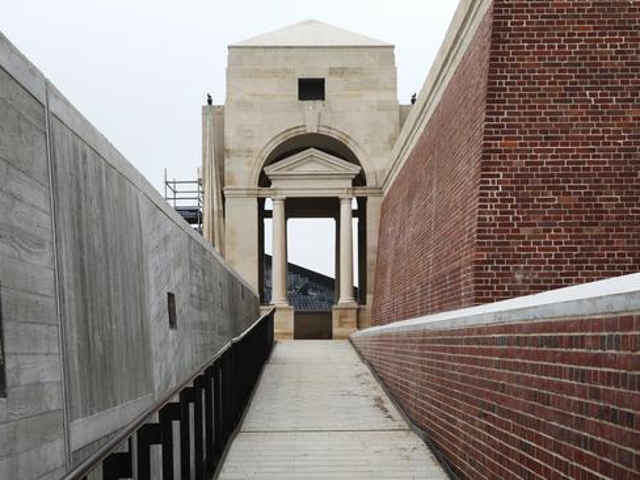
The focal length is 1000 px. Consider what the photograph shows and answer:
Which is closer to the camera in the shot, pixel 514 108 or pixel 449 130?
pixel 514 108

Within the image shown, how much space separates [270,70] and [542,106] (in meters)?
20.6

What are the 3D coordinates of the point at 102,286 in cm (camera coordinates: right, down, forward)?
(-159, 34, 732)

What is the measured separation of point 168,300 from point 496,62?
4.31 meters

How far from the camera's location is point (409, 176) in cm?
1967

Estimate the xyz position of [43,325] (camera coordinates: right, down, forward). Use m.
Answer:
(-1.53, 0.48, 5.53)

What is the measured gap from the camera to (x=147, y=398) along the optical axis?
8.97m

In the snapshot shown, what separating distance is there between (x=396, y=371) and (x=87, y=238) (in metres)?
7.03

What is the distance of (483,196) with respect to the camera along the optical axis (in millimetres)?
10324

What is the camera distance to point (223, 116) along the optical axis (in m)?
31.5

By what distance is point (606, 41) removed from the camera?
10473mm

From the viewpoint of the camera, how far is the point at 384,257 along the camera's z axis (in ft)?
82.9

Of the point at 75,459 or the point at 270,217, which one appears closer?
the point at 75,459

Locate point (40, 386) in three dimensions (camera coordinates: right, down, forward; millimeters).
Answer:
(-1495, 781, 5322)

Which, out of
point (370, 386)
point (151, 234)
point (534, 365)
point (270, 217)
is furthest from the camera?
point (270, 217)

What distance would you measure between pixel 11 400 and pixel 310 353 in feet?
51.4

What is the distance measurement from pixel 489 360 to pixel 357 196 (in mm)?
22529

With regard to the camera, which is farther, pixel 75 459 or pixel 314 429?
pixel 314 429

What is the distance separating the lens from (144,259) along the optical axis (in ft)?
30.4

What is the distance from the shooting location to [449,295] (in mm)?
12331

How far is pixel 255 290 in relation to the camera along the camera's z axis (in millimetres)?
29051

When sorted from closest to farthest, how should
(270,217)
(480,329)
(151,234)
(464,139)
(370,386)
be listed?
(480,329), (151,234), (464,139), (370,386), (270,217)

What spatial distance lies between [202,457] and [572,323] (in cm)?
354
